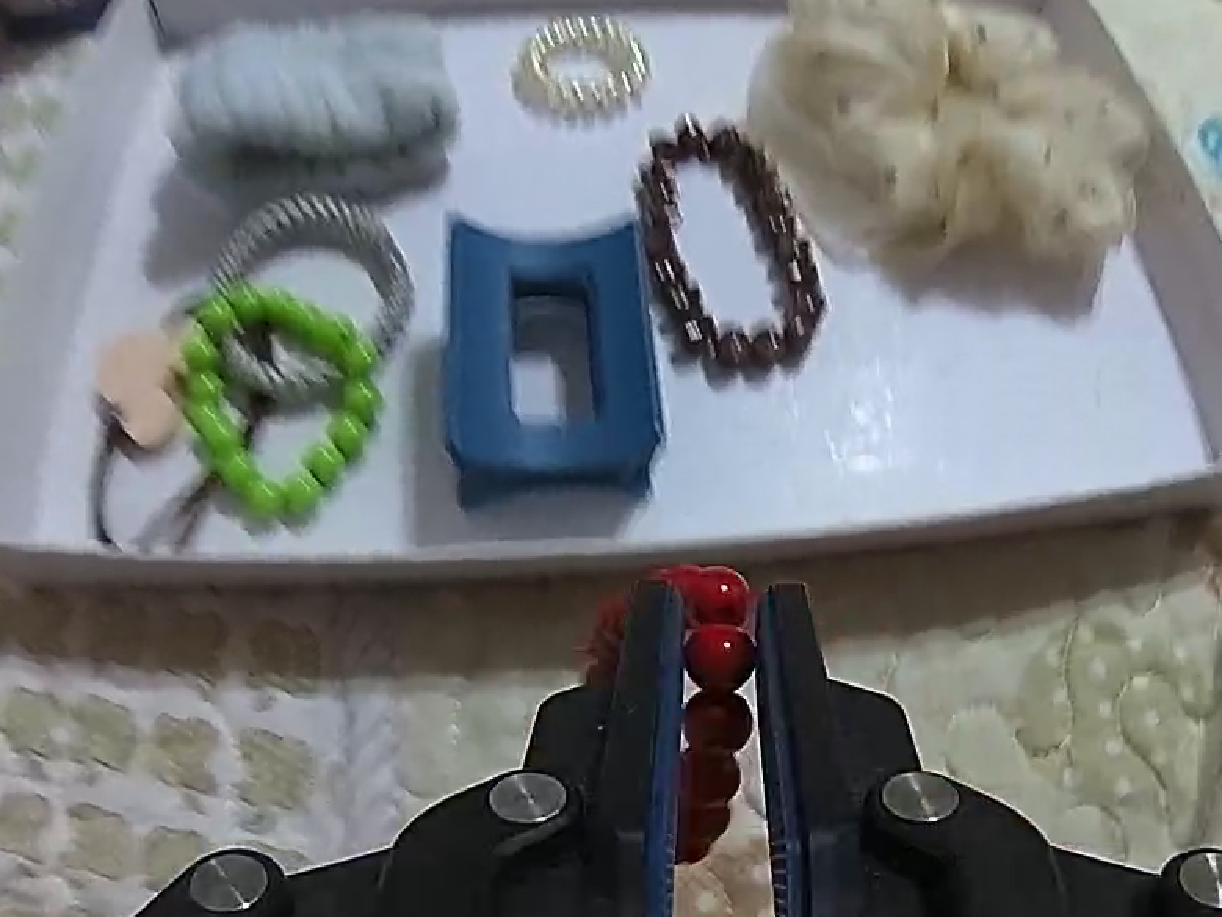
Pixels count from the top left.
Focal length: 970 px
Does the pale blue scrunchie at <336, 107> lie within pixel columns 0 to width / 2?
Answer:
yes
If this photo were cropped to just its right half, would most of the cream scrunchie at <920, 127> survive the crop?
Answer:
yes
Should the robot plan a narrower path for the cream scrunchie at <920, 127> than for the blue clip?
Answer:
no
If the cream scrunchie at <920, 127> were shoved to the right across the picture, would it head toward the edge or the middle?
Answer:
the edge
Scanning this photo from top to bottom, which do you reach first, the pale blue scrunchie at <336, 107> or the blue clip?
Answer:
the pale blue scrunchie
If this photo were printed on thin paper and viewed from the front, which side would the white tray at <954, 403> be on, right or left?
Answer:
right
